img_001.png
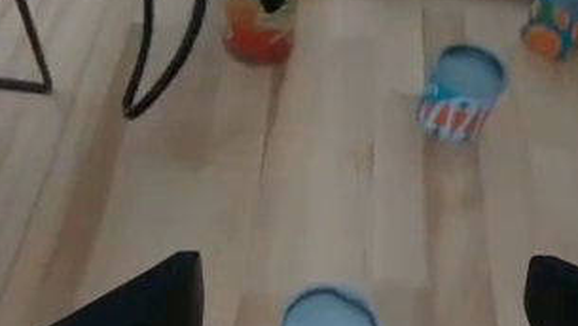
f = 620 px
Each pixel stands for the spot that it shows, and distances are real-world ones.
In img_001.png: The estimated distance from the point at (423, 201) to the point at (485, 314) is 10.2 centimeters.
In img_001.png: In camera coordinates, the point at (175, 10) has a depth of 60.9 centimeters.
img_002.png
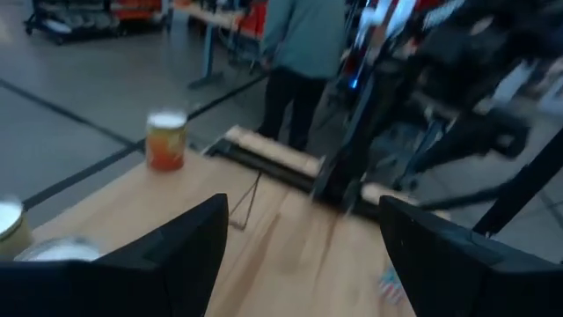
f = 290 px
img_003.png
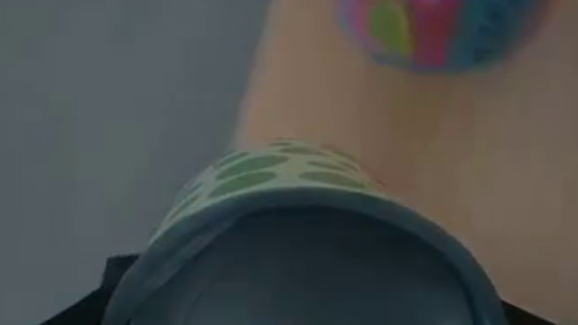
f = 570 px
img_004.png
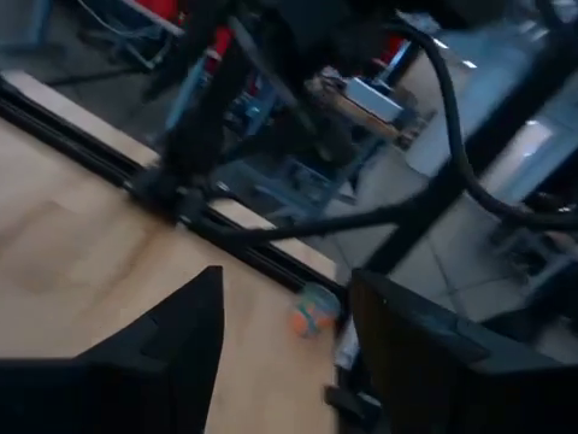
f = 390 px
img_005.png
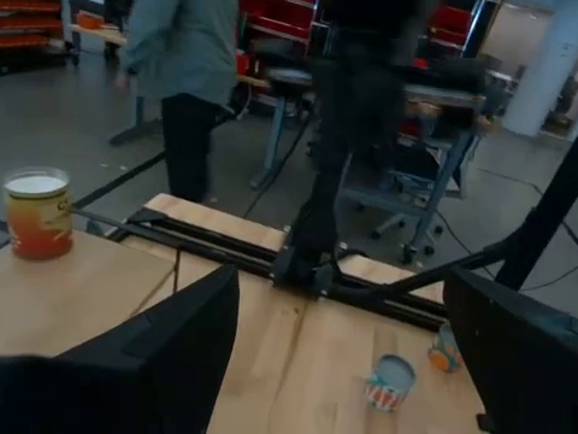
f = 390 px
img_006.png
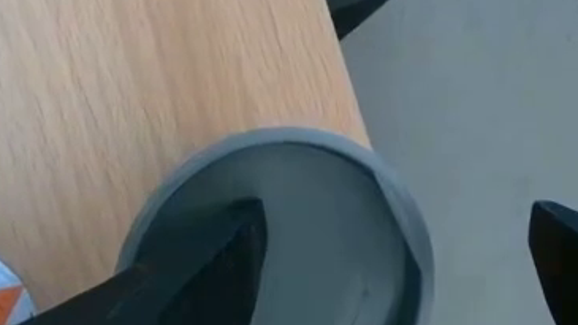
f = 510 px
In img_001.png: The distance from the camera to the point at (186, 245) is 45.9 centimeters.
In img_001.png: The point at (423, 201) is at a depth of 49.7 centimeters.
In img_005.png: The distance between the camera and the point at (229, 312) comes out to 9.6 centimeters.
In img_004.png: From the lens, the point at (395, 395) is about 8.2 centimeters away.
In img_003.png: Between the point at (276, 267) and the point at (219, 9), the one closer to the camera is the point at (276, 267).
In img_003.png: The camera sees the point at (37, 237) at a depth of 123.8 centimeters.
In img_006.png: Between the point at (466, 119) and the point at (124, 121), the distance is 118.1 centimeters.
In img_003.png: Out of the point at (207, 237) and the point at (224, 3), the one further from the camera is the point at (224, 3).
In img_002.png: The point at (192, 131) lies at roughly 254.9 centimeters from the camera.
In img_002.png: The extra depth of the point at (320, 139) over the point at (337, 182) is 219.3 centimeters.
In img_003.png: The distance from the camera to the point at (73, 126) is 128.2 centimeters.
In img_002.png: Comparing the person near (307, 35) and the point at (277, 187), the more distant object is the person near (307, 35).
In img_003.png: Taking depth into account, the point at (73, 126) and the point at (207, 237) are 129.2 centimeters apart.
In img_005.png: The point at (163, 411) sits 6.4 centimeters from the camera.
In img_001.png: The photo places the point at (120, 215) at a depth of 47.0 centimeters.
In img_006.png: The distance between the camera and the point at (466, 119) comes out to 122.4 centimeters.
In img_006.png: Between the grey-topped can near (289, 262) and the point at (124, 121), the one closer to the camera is the grey-topped can near (289, 262).
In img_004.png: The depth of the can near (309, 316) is 60.2 centimeters.
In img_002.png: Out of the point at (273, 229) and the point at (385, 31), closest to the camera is the point at (273, 229).
